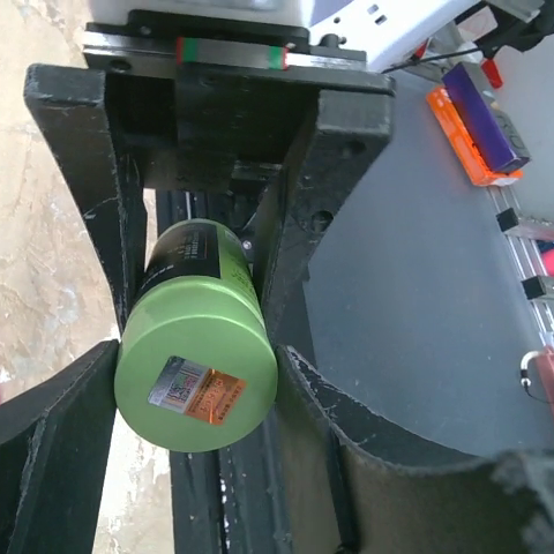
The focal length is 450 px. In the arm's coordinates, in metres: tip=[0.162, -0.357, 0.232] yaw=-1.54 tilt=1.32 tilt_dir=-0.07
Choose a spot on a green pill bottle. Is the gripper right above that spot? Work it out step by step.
Green pill bottle: pixel (196, 369)
Going straight down, the gripper lands at: (196, 354)
Offset right in the picture ~ -0.004 m
Offset up in the picture ~ -0.009 m
Picture right, in the arm's axes = (cos(yaw), sin(yaw)) = (cos(-1.54), sin(-1.54)) = (0.031, -1.000)
Picture up, in the arm's axes = (-sin(yaw), cos(yaw)) = (1.000, 0.031)
Move = offset right * picture right + offset up * picture up = -0.004 * (0.031, -1.000) + (-0.009) * (1.000, 0.031) = (-0.009, 0.004) m
Goal = tip + move = (0.162, -0.357) + (-0.009, 0.004) = (0.153, -0.353) m
Distance to move = sqrt((-0.009)**2 + 0.004**2) = 0.010 m
Lined up (within 0.02 m)? 0.010 < 0.02, so yes
